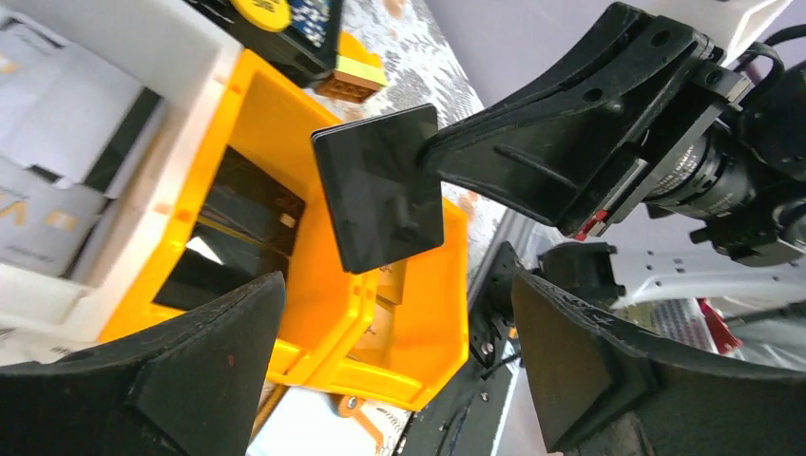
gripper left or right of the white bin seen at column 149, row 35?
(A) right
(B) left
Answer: (A)
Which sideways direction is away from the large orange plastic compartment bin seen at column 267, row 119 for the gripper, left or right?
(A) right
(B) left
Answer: (A)
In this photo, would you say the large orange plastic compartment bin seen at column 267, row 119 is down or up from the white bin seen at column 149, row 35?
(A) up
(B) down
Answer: (B)
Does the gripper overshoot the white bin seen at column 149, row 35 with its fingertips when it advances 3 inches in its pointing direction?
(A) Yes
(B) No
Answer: (B)
